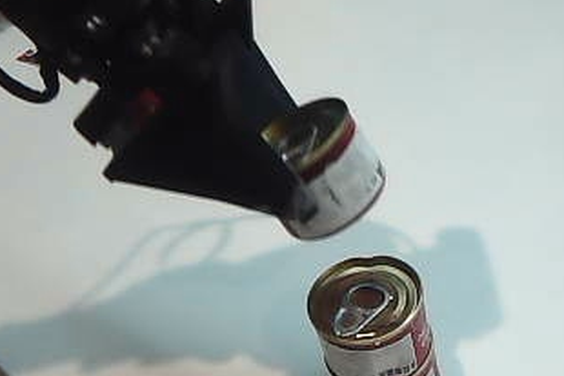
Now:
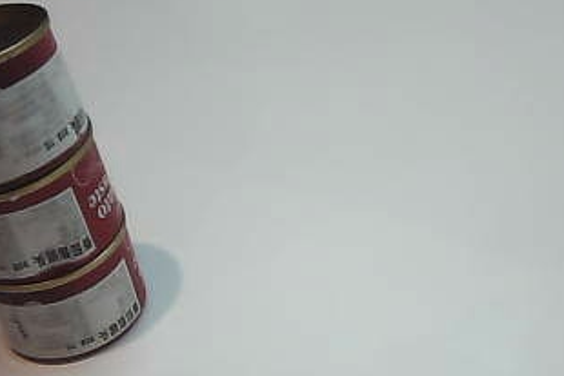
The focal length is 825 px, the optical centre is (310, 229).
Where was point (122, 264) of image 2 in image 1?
[431, 371]
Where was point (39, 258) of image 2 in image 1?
[382, 374]
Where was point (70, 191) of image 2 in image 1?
[408, 336]
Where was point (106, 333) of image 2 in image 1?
out of view
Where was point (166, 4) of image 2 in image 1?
[431, 91]
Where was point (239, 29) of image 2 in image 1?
[495, 123]
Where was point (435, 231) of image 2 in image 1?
out of view
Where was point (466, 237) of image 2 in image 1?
out of view
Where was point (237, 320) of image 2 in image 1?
out of view
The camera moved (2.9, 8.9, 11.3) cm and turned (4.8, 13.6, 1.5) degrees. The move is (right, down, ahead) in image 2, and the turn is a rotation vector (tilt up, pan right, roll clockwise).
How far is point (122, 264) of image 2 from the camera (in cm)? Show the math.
Same point in image 1: (431, 371)
Lens distortion: small
Without the rotation = (431, 371) rotated by (-4.8, -13.6, -1.5) degrees = (239, 442)
Disparity in y = 442 - 264 = 178 px
Pixels from centre = 442 - 229 = 213 px
Depth = (focal length * move down - pixels from centre * move ahead) / disparity = (825 * 8.9 - 213 * 11.3) / 178 = (7342.5 - 2406.9) / 178 = 4935.6 / 178 = 27.7 cm
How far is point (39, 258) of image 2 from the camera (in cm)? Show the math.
Same point in image 1: (382, 374)
Lens distortion: small
Without the rotation = (382, 374) rotated by (-4.8, -13.6, -1.5) degrees = (189, 449)
Disparity in y = 449 - 258 = 191 px
Pixels from centre = 449 - 229 = 220 px
Depth = (focal length * move down - pixels from centre * move ahead) / disparity = (825 * 8.9 - 220 * 11.3) / 191 = (7342.5 - 2486) / 191 = 4856.5 / 191 = 25.4 cm
